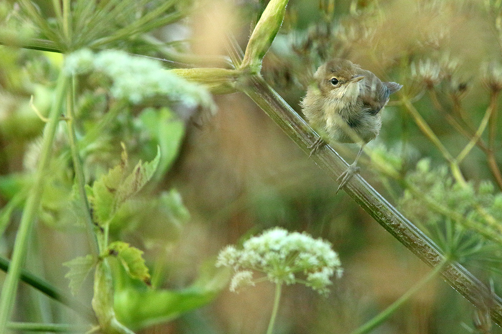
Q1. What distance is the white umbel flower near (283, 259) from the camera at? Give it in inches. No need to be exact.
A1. 14 in

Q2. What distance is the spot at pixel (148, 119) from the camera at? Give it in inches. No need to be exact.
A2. 18 in

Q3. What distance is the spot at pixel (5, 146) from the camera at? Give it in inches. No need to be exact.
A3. 21 in

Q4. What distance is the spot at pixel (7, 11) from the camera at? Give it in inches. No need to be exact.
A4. 16 in

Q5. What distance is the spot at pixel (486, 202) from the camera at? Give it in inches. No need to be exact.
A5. 17 in

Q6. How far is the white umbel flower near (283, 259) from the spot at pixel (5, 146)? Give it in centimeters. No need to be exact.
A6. 27 cm

